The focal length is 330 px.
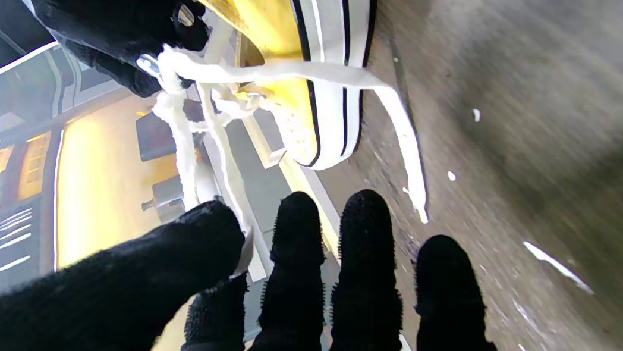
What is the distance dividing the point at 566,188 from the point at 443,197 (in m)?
0.07

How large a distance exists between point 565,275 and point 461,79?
0.226 ft

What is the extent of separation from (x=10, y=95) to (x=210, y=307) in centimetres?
115.9

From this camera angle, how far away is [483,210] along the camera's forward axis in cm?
13.2

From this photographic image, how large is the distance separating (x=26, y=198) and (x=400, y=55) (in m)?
0.87

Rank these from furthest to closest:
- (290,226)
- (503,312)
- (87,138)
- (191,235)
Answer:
(87,138) > (503,312) > (290,226) > (191,235)

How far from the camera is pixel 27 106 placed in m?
0.84

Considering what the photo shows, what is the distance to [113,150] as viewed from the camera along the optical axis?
728 millimetres

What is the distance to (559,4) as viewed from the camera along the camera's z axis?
0.237 ft

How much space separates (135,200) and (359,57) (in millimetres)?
632

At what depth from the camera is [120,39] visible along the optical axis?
20.9 centimetres

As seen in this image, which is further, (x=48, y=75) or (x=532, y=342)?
(x=48, y=75)

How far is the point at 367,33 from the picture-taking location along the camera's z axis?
0.16 meters

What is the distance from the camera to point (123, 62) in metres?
0.23

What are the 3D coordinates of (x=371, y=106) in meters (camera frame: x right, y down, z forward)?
(0.036, -0.042, 0.206)

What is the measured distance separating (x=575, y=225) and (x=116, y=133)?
0.86 meters

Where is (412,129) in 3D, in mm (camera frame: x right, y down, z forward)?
(48, -22, 161)

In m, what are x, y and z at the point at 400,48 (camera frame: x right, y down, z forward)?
(0.037, -0.053, 0.143)

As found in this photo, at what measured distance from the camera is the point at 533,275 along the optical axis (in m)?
0.12

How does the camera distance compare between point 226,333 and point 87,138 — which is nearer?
point 226,333

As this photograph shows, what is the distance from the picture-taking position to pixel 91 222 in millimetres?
634

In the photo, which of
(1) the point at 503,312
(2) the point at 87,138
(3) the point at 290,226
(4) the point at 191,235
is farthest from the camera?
(2) the point at 87,138
